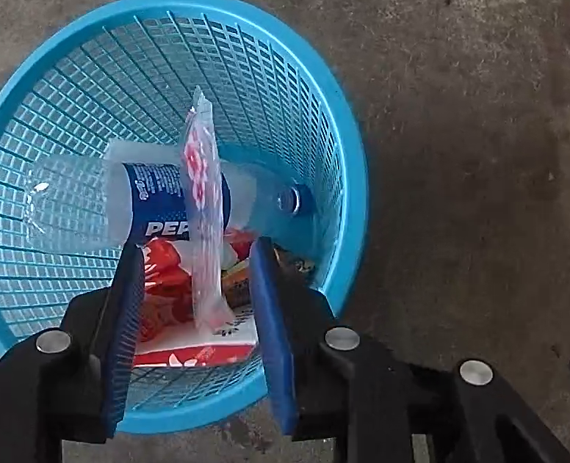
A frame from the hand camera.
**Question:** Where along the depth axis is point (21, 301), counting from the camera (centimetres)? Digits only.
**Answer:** 26.2

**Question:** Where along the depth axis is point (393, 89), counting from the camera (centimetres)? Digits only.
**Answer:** 42.9

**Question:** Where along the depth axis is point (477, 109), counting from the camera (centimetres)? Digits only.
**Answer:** 41.2

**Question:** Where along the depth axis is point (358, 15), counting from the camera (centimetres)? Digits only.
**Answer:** 44.5

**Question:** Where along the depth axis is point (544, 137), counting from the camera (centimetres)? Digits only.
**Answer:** 39.6

